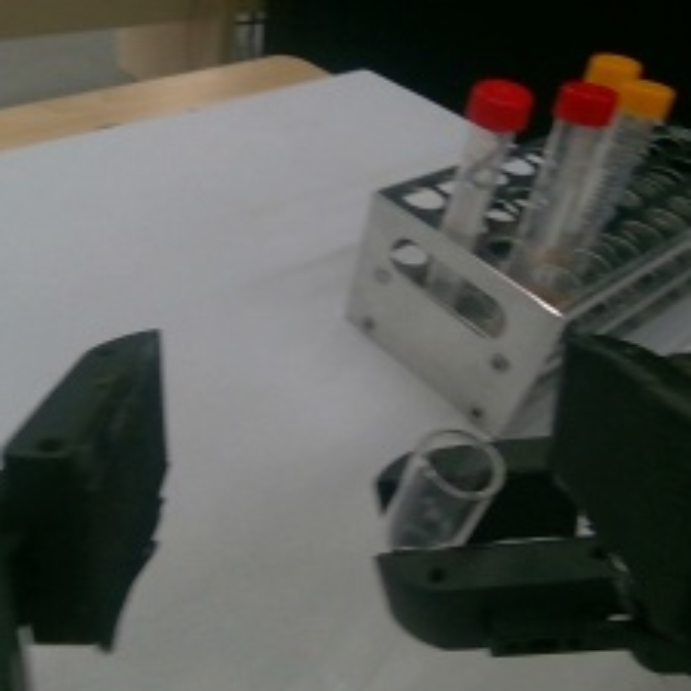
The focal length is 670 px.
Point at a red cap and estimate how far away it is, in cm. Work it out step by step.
Location: (502, 99)
Opposite edges: (468, 105), (532, 105)
Size in the image = 532 - 468 = 64 px
Actual size: about 2.3 cm
Depth = focal length * actual size / size in the image = 670 * 2.3 / 64 = 24.1 cm
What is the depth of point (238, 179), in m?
0.438
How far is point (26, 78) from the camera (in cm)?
205.8
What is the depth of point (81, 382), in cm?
8.5
